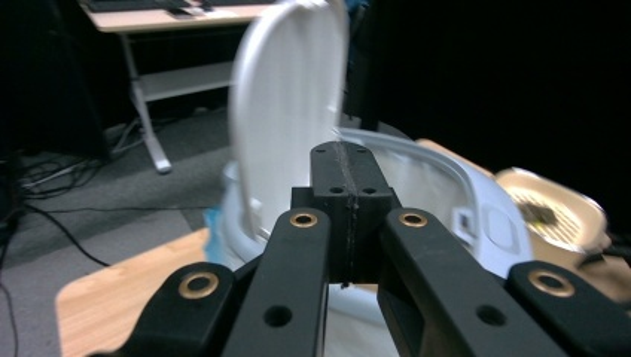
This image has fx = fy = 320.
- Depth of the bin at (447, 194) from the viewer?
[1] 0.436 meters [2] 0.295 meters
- [2]
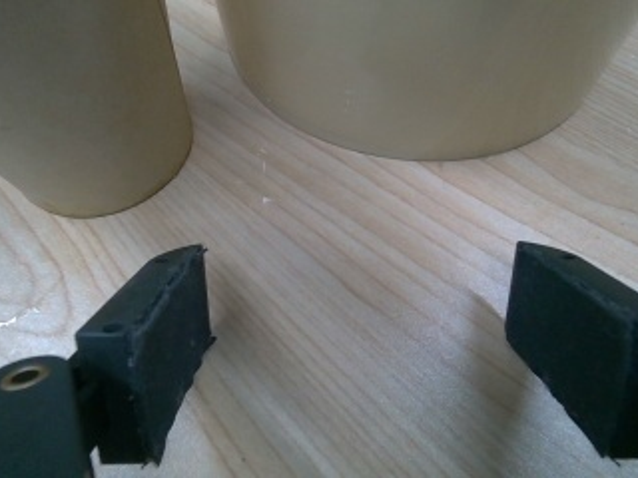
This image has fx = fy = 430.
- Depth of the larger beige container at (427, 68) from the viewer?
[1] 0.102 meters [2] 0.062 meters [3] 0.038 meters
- [1]
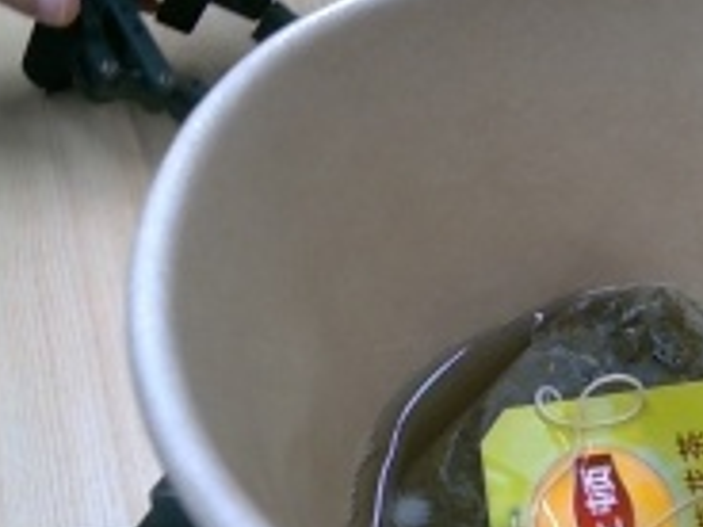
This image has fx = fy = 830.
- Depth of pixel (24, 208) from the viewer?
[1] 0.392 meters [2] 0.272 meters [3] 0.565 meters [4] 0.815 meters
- [1]
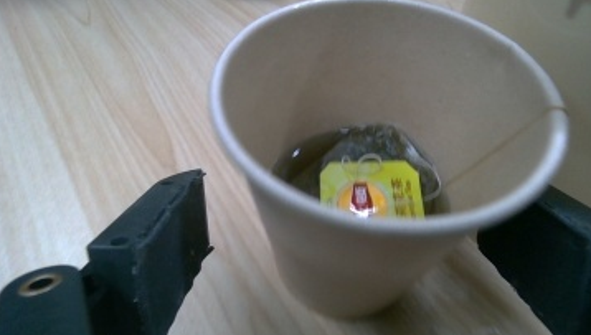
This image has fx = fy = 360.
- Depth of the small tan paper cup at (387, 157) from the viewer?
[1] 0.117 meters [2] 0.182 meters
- [1]
